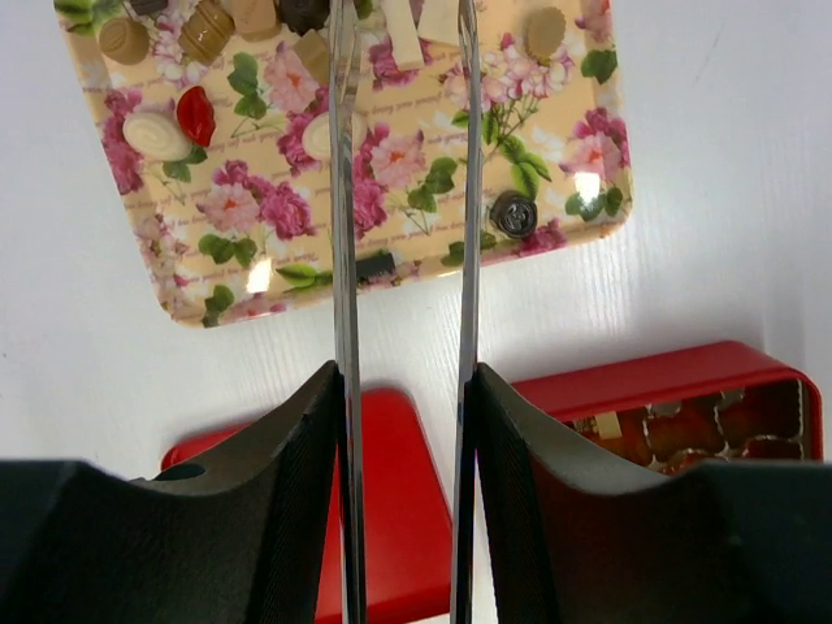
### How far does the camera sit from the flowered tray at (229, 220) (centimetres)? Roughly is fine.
32

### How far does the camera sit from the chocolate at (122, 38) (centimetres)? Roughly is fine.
28

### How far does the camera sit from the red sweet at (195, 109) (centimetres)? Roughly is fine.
29

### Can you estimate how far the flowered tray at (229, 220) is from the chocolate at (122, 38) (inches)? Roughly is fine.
4

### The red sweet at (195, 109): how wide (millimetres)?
21

